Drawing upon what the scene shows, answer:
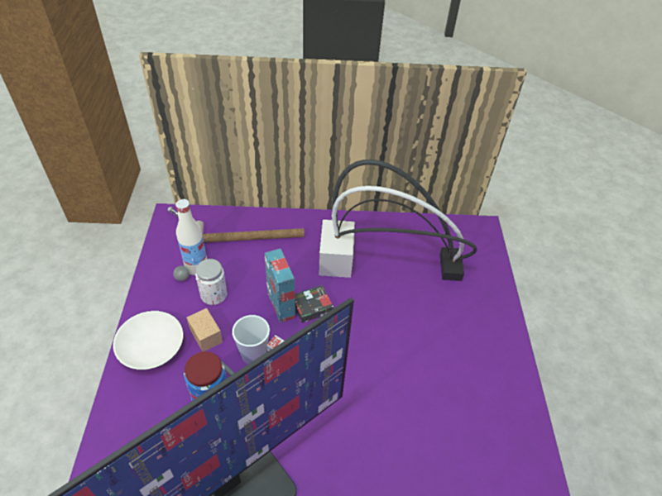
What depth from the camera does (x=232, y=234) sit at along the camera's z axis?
1520 mm

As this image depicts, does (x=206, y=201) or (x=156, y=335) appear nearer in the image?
(x=156, y=335)

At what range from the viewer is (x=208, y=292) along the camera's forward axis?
4.425 feet

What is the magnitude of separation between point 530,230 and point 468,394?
1.624 m

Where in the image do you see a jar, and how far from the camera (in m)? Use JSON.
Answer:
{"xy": [203, 373], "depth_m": 1.128}

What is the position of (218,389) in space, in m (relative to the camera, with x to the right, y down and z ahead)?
(-0.160, 0.200, 0.786)

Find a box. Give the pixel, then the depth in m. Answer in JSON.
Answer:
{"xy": [280, 285], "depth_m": 1.256}

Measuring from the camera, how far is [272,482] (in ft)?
3.634

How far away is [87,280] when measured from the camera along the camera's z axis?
238.6cm

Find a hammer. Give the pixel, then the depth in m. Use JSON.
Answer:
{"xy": [250, 235], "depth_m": 1.523}

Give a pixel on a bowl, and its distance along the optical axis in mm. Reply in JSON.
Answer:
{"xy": [147, 340], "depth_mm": 1317}

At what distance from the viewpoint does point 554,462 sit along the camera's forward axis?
116.6cm

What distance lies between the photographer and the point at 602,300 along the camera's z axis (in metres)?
2.424

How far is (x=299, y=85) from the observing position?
1521mm

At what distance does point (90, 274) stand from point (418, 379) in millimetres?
1690

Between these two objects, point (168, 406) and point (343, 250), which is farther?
point (343, 250)

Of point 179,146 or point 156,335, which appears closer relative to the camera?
point 156,335

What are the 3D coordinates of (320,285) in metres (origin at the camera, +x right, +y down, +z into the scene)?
(-0.026, 0.096, 1.414)

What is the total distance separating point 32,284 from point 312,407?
1786mm

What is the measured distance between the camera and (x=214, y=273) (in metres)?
1.323

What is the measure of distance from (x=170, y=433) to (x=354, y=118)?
3.543ft
